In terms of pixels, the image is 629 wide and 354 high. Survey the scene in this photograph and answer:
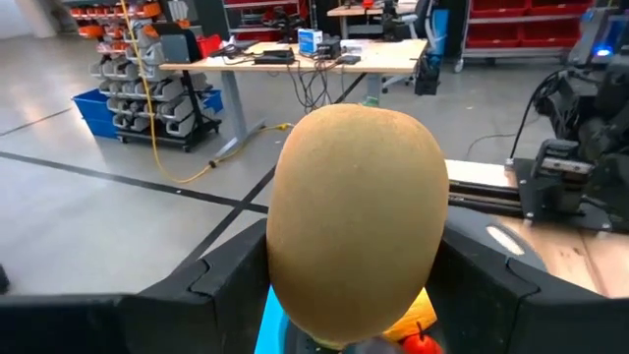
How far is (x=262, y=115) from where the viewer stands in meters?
3.27

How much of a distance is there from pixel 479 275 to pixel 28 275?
234.4cm

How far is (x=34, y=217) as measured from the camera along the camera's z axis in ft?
7.00

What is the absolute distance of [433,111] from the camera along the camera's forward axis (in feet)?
10.27

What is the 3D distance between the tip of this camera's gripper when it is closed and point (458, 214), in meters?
0.19

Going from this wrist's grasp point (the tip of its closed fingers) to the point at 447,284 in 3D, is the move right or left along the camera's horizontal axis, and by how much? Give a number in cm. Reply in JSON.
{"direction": "right", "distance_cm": 2.5}

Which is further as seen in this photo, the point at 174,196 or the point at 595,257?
the point at 174,196

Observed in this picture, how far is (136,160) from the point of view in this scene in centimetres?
271.4

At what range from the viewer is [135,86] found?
2531 mm

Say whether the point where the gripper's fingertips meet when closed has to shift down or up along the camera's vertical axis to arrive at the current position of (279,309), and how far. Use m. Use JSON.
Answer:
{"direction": "down", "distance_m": 0.086}

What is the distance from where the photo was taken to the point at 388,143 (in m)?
0.08

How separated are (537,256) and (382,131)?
0.21m

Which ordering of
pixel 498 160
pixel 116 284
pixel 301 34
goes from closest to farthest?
pixel 116 284 → pixel 301 34 → pixel 498 160

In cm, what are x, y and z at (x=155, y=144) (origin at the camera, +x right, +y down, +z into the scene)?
(-145.3, -32.5, 285.1)

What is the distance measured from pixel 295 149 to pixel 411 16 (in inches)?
133.53

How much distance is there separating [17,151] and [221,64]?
2.44 metres

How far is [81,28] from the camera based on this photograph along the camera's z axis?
256.2cm

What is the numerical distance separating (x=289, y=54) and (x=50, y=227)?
190.8 centimetres

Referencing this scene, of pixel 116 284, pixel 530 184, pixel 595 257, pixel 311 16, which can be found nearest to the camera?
pixel 595 257

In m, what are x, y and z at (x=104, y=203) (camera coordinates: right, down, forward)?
(-1.495, 0.161, 2.219)

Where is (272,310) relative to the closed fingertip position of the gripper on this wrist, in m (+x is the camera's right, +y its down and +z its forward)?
(-0.045, 0.084, 0.142)

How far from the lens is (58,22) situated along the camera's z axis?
5.10m

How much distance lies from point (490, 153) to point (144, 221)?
250.7cm

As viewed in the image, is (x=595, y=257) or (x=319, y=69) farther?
(x=319, y=69)

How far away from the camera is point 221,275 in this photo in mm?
67

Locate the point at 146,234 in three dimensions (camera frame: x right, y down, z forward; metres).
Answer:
(-1.035, 0.330, 1.923)

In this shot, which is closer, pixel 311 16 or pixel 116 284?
pixel 116 284
